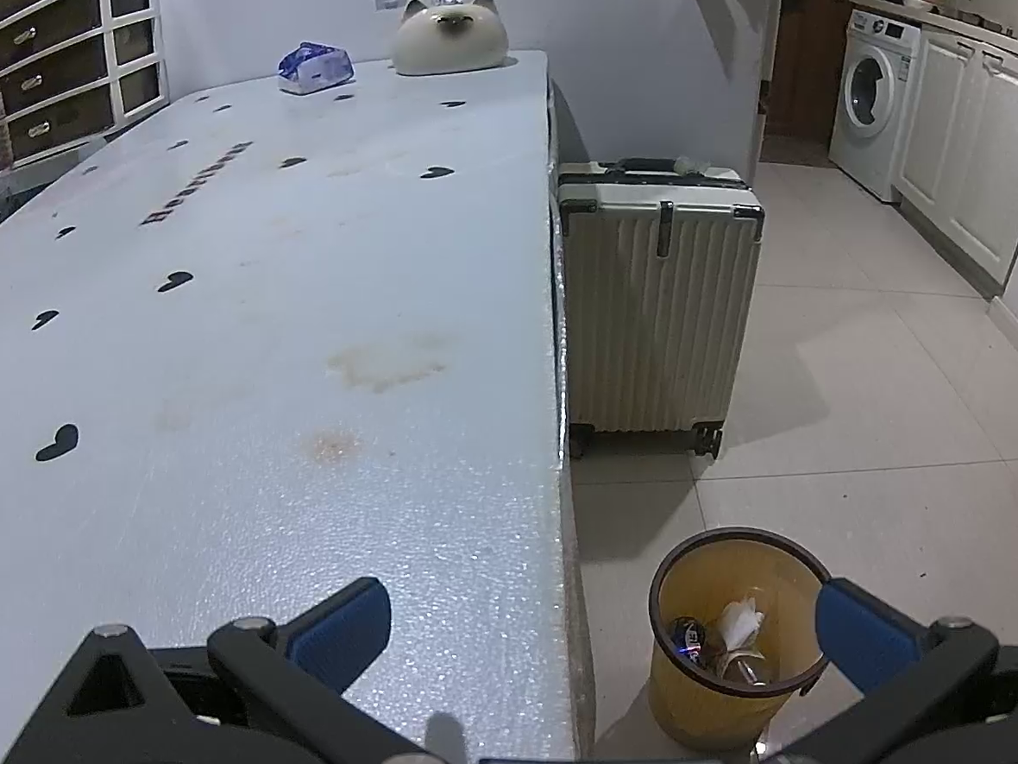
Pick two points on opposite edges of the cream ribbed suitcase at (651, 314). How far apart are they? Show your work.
Actual size ≈ 52.5 cm
Edge pixels: (643, 429), (664, 159)
Size in pixels = √((664 - 643)² + (429 - 159)²) = 271 px
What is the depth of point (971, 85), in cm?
175.1
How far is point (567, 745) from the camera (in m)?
0.159
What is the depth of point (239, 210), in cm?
44.0
